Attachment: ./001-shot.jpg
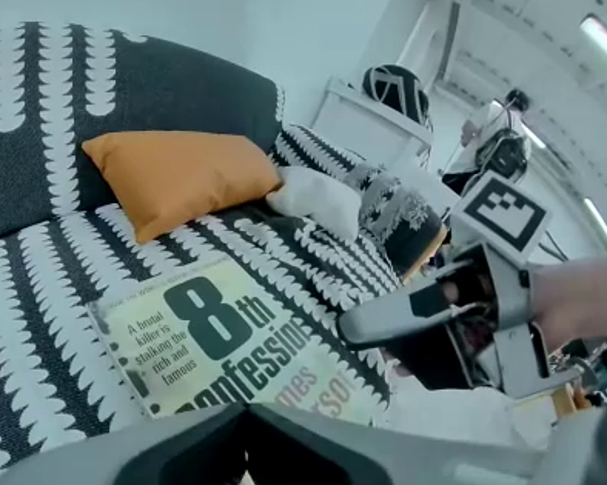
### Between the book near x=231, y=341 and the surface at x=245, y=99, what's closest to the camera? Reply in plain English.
Of the book near x=231, y=341 and the surface at x=245, y=99, the one in front from the camera's view is the book near x=231, y=341.

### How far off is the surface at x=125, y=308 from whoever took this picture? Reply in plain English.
Relative to the camera, the surface at x=125, y=308 sits at a depth of 15.0 centimetres.

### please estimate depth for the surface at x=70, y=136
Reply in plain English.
The picture puts the surface at x=70, y=136 at a depth of 22.1 centimetres.

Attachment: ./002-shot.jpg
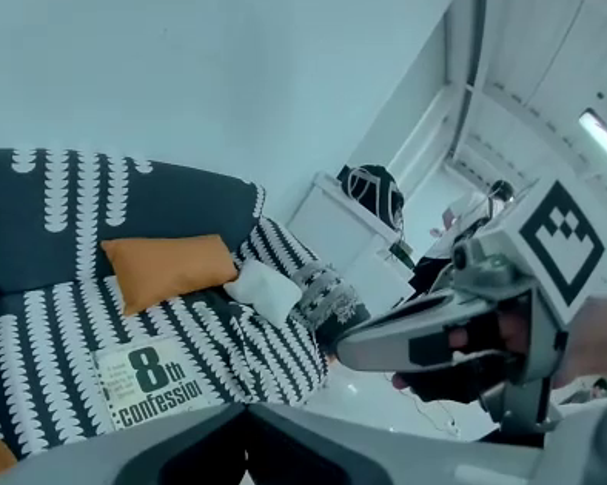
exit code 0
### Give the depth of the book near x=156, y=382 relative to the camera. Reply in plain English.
The distance between the camera and the book near x=156, y=382 comes out to 30.1 centimetres.

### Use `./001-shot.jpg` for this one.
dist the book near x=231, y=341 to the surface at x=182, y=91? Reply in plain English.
The distance separating the book near x=231, y=341 and the surface at x=182, y=91 is roughly 45.7 centimetres.

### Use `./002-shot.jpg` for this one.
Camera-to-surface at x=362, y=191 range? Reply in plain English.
The estimated depth of the surface at x=362, y=191 from the camera is 130.9 centimetres.

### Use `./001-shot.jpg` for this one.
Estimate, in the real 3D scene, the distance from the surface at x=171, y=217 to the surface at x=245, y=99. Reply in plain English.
Measured point to point, the surface at x=171, y=217 and the surface at x=245, y=99 are 42.7 centimetres apart.

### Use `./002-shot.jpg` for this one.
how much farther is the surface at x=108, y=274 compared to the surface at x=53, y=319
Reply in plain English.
The depth gap between the surface at x=53, y=319 and the farther surface at x=108, y=274 is 17.7 centimetres.

